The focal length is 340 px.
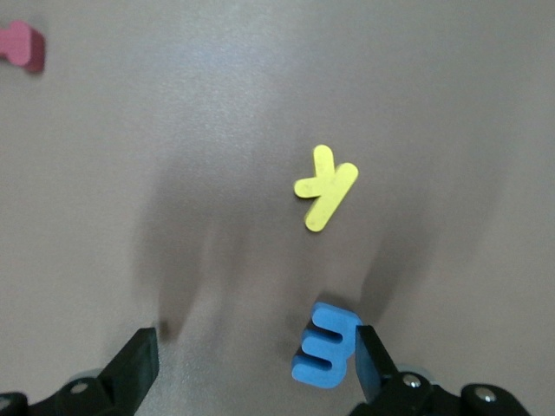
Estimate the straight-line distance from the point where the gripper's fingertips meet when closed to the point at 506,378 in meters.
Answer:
0.125

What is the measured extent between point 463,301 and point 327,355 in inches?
2.77

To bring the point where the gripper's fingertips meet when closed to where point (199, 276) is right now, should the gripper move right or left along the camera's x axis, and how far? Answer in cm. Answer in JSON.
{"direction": "left", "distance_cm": 2.6}

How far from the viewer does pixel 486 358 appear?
0.534 feet

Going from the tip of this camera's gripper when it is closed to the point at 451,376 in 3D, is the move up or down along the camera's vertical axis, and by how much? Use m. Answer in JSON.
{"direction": "down", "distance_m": 0.022}

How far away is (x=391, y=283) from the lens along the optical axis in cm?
15.7

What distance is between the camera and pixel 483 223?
15.5 centimetres

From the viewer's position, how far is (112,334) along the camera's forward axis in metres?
0.154

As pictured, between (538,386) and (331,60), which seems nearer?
(331,60)

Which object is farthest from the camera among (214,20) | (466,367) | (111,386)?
(466,367)

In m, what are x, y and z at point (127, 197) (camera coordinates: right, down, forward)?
(-0.067, -0.005, 0.148)

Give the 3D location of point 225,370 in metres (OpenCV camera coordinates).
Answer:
(-0.026, 0.076, 0.158)

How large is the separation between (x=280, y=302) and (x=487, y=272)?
3.91 inches

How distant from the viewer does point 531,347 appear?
0.535 feet

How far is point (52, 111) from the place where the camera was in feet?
0.467

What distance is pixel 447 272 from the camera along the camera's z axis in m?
0.157

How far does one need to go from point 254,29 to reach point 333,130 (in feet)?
0.178

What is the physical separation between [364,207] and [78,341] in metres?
0.145

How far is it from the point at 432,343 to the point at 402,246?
2.00 inches

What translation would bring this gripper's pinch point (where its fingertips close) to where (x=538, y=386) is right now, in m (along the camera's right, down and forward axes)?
(0.139, 0.028, 0.002)

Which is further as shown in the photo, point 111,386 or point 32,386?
point 32,386

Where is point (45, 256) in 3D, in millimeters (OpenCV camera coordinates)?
(-105, 21, 149)

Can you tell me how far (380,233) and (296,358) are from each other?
0.070 meters

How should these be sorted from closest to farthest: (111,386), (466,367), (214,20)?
(111,386) < (214,20) < (466,367)

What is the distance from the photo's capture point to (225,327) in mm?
156

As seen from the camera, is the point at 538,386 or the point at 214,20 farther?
the point at 538,386

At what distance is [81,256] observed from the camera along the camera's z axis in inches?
5.89
